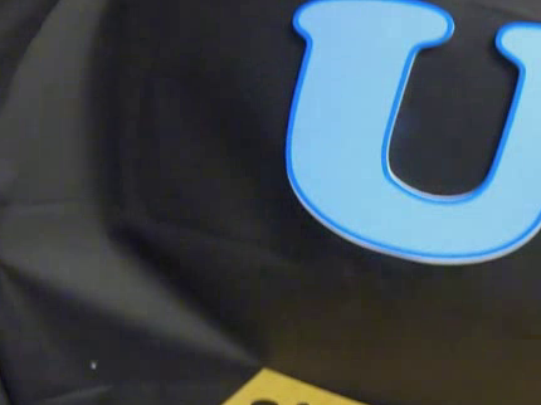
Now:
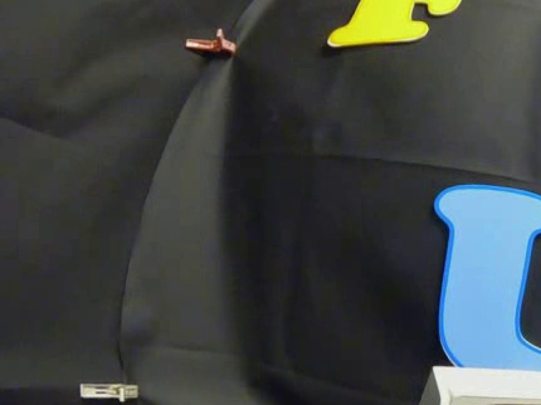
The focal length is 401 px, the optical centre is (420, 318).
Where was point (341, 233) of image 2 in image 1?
[193, 59]
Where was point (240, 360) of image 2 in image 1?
[98, 214]
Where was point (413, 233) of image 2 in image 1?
[270, 57]
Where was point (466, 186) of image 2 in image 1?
out of view
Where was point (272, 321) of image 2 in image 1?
[124, 167]
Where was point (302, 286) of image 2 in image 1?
[151, 123]
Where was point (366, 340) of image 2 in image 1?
[210, 180]
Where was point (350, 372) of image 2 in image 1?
[195, 221]
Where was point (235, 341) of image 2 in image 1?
[93, 193]
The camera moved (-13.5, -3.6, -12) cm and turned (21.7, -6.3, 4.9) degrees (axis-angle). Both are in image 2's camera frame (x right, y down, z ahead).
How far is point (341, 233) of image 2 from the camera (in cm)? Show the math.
Same point in image 1: (193, 59)
Lens distortion: too large to triangulate
Estimated depth ≈ 58.1 cm
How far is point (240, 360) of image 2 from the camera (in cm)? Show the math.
Same point in image 1: (98, 214)
Lens distortion: too large to triangulate
Estimated depth ≈ 65.8 cm
